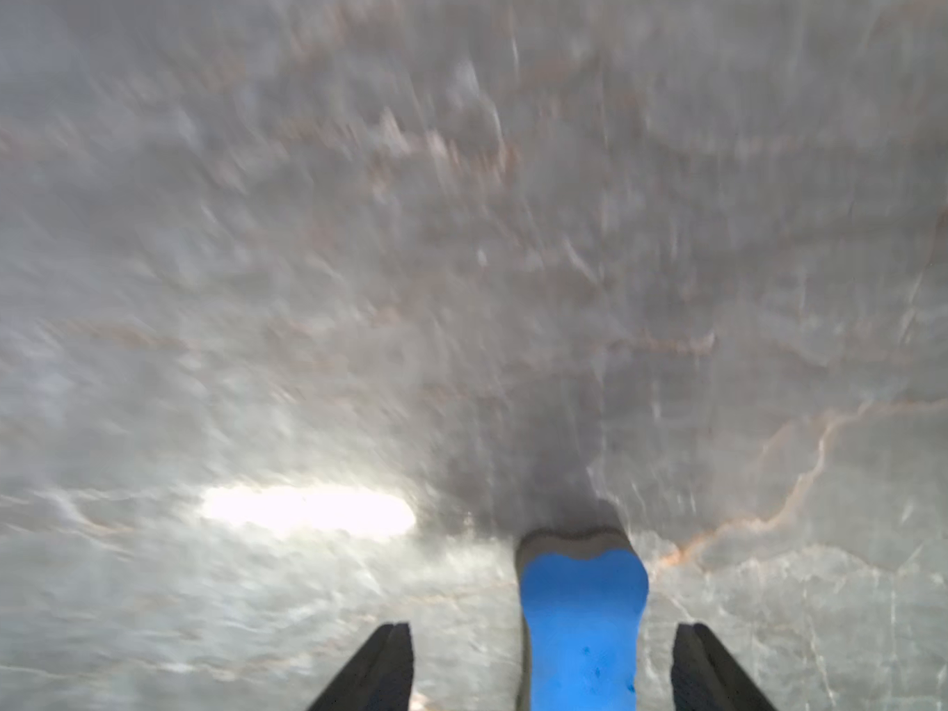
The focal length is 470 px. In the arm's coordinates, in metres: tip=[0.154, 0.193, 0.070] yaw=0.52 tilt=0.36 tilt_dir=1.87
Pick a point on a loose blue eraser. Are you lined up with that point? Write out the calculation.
Loose blue eraser: pixel (578, 669)
Where the gripper would land: (528, 557)
Error right in the image ≈ 0.014 m
Error up in the image ≈ -0.031 m
Image right, in the arm's axes = (cos(yaw), sin(yaw)) = (cos(0.52), sin(0.52)) = (0.868, 0.497)
Image up, in the arm's axes = (-sin(yaw), cos(yaw)) = (-0.497, 0.868)
Move = error right × image right + error up × image up = 0.014 × (0.868, 0.497) + (-0.031) × (-0.497, 0.868) = (0.028, -0.020) m
Target = tip + move = (0.154, 0.193) + (0.028, -0.020) = (0.182, 0.173) m
Length of the move = √(0.028² + (-0.020)²) = 0.034 m
Lined up (within 0.02 m)? 0.034 ≥ 0.02, so no
